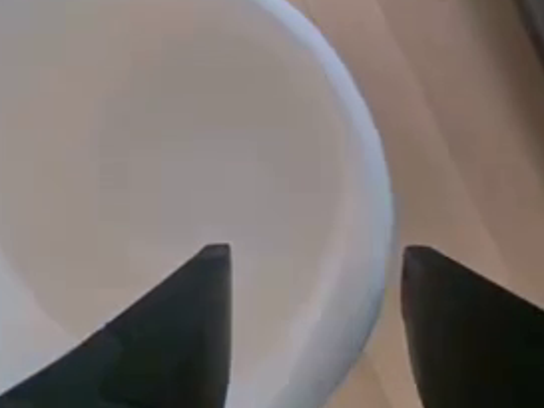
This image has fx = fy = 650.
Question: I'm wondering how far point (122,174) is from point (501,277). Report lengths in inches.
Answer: 4 in

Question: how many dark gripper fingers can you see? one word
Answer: Two

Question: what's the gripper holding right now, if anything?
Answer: Nothing, it's open

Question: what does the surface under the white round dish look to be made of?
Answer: It looks like wood.

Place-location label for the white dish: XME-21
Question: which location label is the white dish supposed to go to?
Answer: The white dish should go to XME-21.

